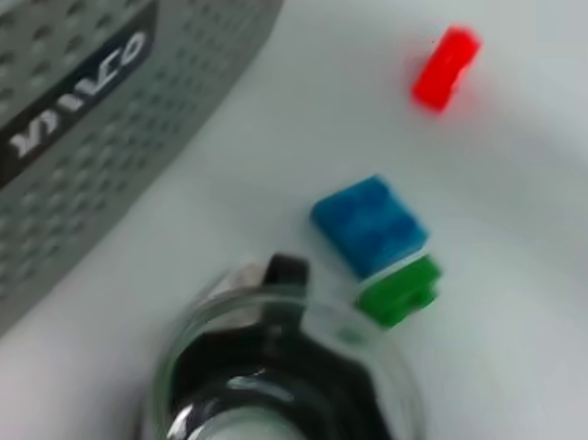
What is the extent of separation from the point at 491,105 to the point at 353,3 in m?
0.075

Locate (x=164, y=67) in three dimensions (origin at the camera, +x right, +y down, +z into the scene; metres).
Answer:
(-0.036, -0.042, 0.268)

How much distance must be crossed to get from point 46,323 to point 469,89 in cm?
21.0

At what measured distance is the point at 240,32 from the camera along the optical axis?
0.321 m

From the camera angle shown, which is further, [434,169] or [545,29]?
[545,29]

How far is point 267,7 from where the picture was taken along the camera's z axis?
0.339 metres

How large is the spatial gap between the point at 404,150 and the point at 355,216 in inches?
2.07

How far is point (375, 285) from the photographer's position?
326 mm

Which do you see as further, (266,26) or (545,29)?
(545,29)

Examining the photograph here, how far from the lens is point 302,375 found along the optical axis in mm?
294

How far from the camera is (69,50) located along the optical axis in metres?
0.206

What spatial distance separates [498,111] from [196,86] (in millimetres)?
156

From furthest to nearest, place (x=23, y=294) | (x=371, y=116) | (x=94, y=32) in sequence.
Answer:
(x=371, y=116) → (x=23, y=294) → (x=94, y=32)

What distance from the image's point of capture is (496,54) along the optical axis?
1.423 feet

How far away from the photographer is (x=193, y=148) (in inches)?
13.82

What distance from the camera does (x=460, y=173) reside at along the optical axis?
0.383 meters

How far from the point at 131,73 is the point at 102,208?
61mm

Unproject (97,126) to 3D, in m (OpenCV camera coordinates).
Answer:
(-0.050, -0.024, 0.250)

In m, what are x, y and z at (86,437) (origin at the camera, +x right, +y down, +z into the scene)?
(-0.059, 0.062, 0.280)

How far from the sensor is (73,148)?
0.245 metres

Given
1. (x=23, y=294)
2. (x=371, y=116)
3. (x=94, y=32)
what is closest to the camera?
(x=94, y=32)

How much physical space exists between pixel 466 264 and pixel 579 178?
7.9cm

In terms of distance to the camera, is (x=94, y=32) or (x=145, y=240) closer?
(x=94, y=32)
